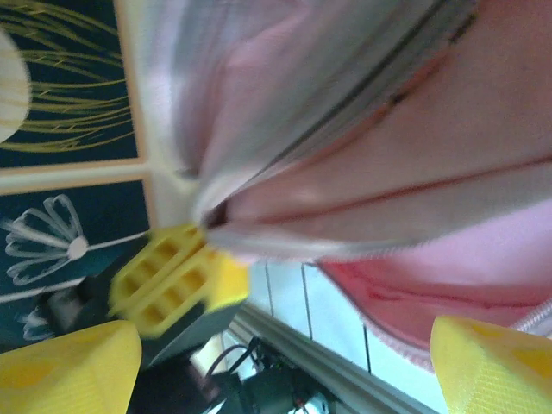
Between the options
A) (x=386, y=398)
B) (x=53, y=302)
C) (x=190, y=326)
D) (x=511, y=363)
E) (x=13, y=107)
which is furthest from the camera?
(x=13, y=107)

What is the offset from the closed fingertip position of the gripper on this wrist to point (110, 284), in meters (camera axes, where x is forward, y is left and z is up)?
(0.069, 0.081, -0.001)

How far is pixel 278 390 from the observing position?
0.44m

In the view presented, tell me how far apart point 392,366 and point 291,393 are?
19.4 centimetres

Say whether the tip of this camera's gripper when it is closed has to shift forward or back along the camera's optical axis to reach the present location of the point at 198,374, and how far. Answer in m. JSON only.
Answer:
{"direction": "forward", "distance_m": 0.090}

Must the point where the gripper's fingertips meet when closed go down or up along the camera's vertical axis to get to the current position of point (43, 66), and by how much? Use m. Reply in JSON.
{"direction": "up", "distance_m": 0.291}

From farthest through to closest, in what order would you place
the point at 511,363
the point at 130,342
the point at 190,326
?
the point at 190,326
the point at 130,342
the point at 511,363

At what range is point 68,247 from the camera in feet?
2.04

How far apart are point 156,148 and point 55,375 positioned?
2.221ft

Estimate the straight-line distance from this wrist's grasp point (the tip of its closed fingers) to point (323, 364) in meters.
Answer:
0.35

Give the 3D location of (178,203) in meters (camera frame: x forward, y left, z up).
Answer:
(0.714, 0.203, 0.016)

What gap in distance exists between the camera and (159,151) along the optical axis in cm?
69.4

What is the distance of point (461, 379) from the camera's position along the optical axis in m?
0.08

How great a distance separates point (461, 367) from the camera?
0.08 meters

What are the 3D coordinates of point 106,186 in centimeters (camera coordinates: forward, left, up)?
(65.2, 32.6, 4.6)

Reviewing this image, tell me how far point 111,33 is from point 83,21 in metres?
0.05

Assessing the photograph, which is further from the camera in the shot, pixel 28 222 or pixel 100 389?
pixel 28 222

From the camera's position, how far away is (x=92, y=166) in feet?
2.10

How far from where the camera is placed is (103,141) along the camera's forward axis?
0.65 m

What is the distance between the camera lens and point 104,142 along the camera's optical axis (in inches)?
25.58

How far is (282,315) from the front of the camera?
48.3cm

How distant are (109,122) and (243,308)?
43.6 centimetres

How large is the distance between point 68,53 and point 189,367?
665mm

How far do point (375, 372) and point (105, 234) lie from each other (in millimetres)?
546

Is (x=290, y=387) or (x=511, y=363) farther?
(x=290, y=387)

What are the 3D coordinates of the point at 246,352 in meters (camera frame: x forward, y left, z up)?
(0.553, 0.048, -0.231)

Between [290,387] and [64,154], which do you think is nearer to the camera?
[290,387]
